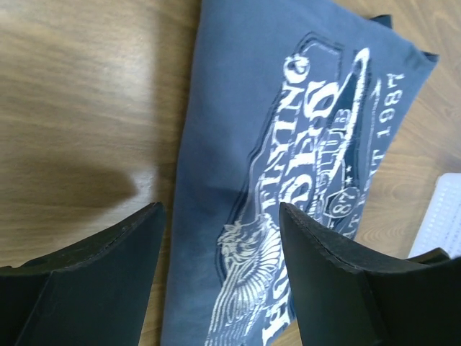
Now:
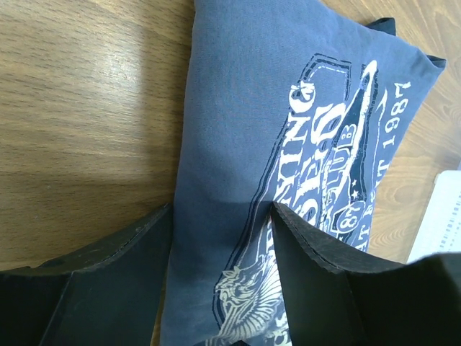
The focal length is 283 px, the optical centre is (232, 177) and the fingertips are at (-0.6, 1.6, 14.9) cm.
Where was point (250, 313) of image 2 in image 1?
[251, 274]
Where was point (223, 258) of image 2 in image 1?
[225, 212]
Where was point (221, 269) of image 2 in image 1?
[223, 223]
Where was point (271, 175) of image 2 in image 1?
[266, 138]
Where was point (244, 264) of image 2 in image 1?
[245, 220]
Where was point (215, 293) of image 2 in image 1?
[217, 246]
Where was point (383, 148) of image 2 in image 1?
[377, 138]
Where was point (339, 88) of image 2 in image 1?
[332, 67]
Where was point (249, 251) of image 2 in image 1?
[249, 208]
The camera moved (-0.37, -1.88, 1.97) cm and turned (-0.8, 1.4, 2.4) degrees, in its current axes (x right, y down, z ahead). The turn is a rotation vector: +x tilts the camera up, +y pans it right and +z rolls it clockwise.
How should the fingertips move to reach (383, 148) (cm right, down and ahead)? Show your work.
In image 1: (377, 138)
Lens distortion: small
With the camera's turn undone = (377, 138) rotated by (0.8, -1.4, -2.4) degrees = (367, 129)
Shift in y = 129 - 148 = -19 px
Pixels from centre = 129 - 177 = -48 px
Depth = (focal length × move down - pixels from centre × move ahead) / shift = (283 × (-1.88) - (-48) × 1.97) / (-19) = (-532.04 - (-94.56)) / (-19) = -437.48 / (-19) = 23.0 cm
Right of the camera = (x - centre x) × depth / focal length = (383 - 232) × 23.0 / 283 = 12.3 cm
Down from the camera = (y - centre y) × depth / focal length = (148 - 177) × 23.0 / 283 = -2.4 cm
Offset = (right, down, depth) - fingertips = (12.3, -2.4, 23.0) - (-0.6, 1.6, 14.9) = (12.9, -4.0, 8.1) cm
Is that point where the fingertips would close? no
